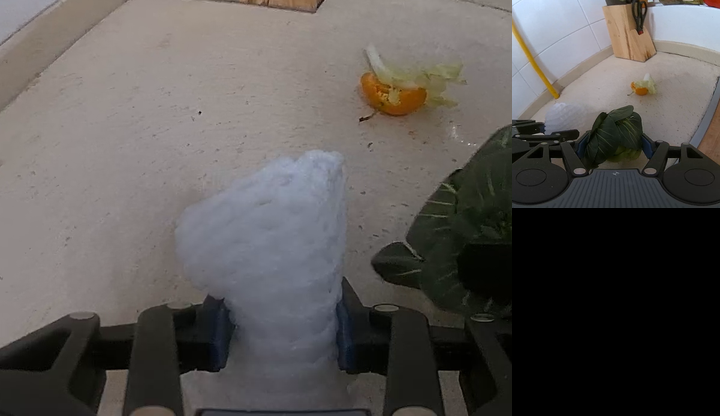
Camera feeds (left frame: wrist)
Operator: Give me the depth of the speckled beige desk at (x=134, y=136).
A) 576 mm B) 280 mm C) 136 mm D) 1183 mm
Robot: B
Operator: How much more depth does the surface at (x=240, y=51) have than the orange peel scrap at (x=389, y=95)?
A) 200 mm B) 122 mm C) 74 mm
Robot: C
Operator: What's the as-the-crow-flies distance from the surface at (x=153, y=115) to the speckled beige desk at (x=134, y=136)?
Robot: 21 mm
Operator: What's the depth of the surface at (x=65, y=335) in this frame?
A) 87 mm B) 132 mm
Robot: A
Operator: Tell me: the surface at (x=381, y=80) or the surface at (x=251, y=245), which is nearer the camera?
A) the surface at (x=381, y=80) B) the surface at (x=251, y=245)
Robot: B
